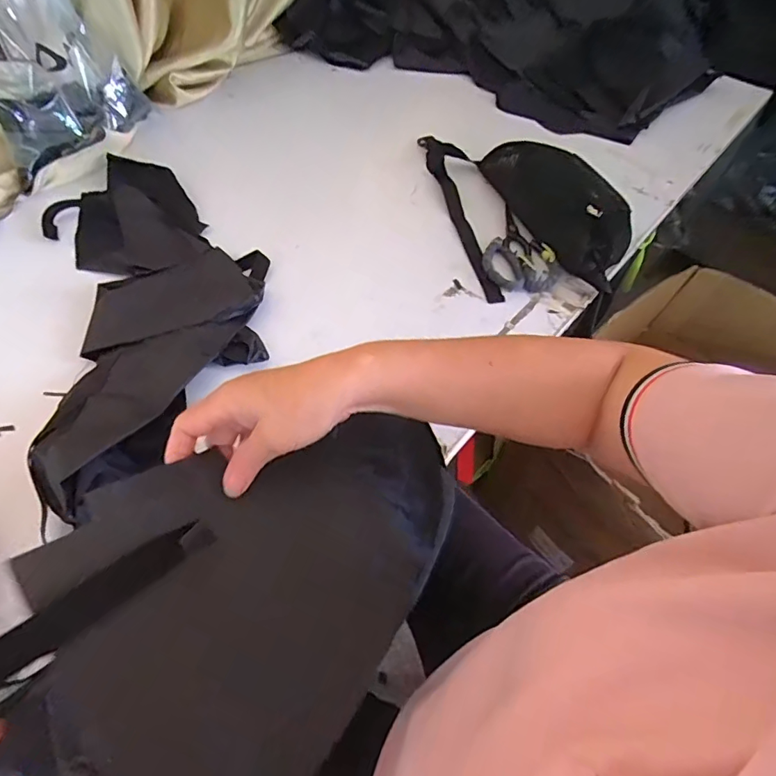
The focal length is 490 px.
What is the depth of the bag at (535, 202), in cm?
74.7
